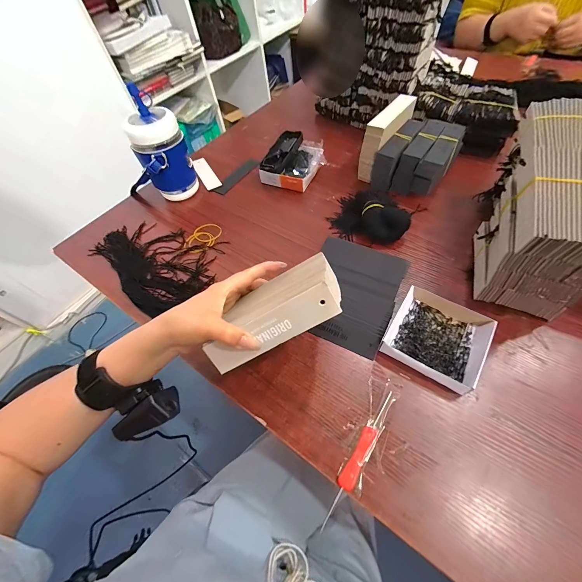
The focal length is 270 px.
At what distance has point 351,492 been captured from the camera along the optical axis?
0.268m

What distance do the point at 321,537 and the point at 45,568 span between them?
13.50 inches

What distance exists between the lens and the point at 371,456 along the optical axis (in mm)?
284

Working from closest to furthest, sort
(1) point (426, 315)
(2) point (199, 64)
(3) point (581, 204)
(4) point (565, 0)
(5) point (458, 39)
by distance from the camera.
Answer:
(3) point (581, 204) < (1) point (426, 315) < (4) point (565, 0) < (5) point (458, 39) < (2) point (199, 64)

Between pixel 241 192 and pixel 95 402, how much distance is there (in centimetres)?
44.1

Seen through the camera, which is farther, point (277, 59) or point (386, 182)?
point (277, 59)

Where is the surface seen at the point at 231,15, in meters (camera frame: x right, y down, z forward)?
(-0.299, -1.391, 1.374)

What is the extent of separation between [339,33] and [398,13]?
0.136 metres

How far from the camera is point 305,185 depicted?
0.535 metres

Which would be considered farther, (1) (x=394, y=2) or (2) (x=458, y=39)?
(2) (x=458, y=39)

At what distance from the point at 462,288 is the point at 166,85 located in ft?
5.173

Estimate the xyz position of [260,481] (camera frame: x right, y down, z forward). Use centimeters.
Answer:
(-4.7, 28.8, 41.1)

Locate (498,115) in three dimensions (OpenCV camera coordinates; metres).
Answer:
(0.396, -0.335, 0.519)

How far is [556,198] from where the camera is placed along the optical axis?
274 millimetres

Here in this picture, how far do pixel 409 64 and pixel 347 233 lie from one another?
367mm

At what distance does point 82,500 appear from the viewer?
81.2cm

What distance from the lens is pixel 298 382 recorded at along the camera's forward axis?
335 mm

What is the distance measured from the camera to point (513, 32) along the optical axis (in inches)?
31.86

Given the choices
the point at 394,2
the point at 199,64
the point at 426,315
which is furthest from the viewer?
the point at 199,64

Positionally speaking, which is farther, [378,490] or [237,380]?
[237,380]

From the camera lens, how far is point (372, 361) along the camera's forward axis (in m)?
0.339

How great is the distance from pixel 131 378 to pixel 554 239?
16.91 inches

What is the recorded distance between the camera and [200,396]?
3.334ft
